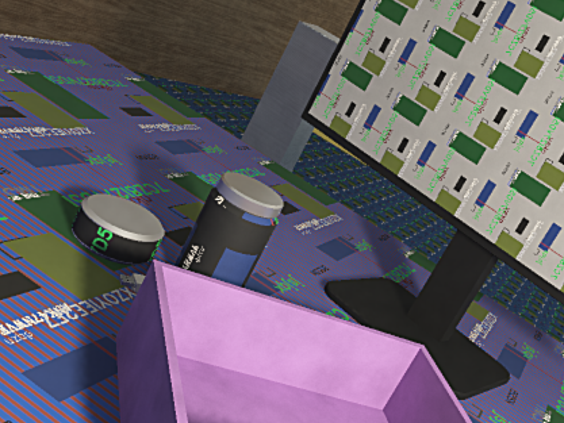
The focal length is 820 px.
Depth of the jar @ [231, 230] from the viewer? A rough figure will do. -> 786 millimeters
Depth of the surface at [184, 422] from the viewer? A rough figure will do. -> 487 millimeters
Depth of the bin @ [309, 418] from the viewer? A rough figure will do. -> 701 millimeters
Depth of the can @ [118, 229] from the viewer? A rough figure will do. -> 791 millimeters
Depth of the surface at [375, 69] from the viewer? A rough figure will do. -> 1030 millimeters
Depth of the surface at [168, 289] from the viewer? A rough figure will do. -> 669 millimeters
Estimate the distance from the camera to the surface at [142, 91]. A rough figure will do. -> 1399 millimeters
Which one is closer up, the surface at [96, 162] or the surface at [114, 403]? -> The surface at [114, 403]
